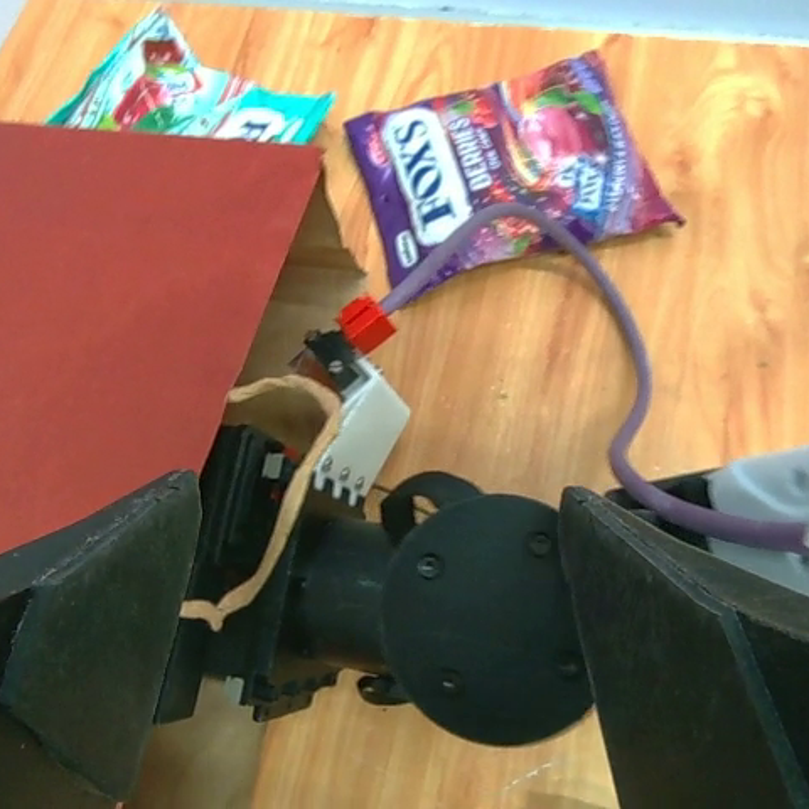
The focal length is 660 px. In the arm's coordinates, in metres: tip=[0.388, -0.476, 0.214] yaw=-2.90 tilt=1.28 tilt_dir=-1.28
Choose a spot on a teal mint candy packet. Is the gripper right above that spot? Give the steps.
Teal mint candy packet: at (150, 85)
Where the gripper would land: (441, 599)
Offset right in the picture ≈ -0.178 m
Offset up in the picture ≈ 0.313 m
Picture right, in the arm's axes = (cos(yaw), sin(yaw)) = (cos(-2.90), sin(-2.90)) = (-0.971, -0.239)
Picture up, in the arm's axes = (-sin(yaw), cos(yaw)) = (0.239, -0.971)
Move = offset right × picture right + offset up × picture up = -0.178 × (-0.971, -0.239) + 0.313 × (0.239, -0.971) = (0.248, -0.261) m
Goal = tip + move = (0.388, -0.476) + (0.248, -0.261) = (0.636, -0.737) m
Length of the move = √(0.248² + (-0.261)²) = 0.360 m
Lined up (within 0.02 m)? 0.360 ≥ 0.02, so no
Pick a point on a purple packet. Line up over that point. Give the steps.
Purple packet: at (540, 139)
Where the gripper would land: (441, 599)
Offset right in the picture ≈ 0.062 m
Offset up in the picture ≈ 0.247 m
Picture right, in the arm's axes = (cos(yaw), sin(yaw)) = (cos(-2.90), sin(-2.90)) = (-0.971, -0.239)
Picture up, in the arm's axes = (-sin(yaw), cos(yaw)) = (0.239, -0.971)
Move = offset right × picture right + offset up × picture up = 0.062 × (-0.971, -0.239) + 0.247 × (0.239, -0.971) = (-0.001, -0.255) m
Goal = tip + move = (0.388, -0.476) + (-0.001, -0.255) = (0.387, -0.731) m
Length of the move = √((-0.001)² + (-0.255)²) = 0.255 m
Lined up already (within 0.02 m)? 0.255 ≥ 0.02, so no
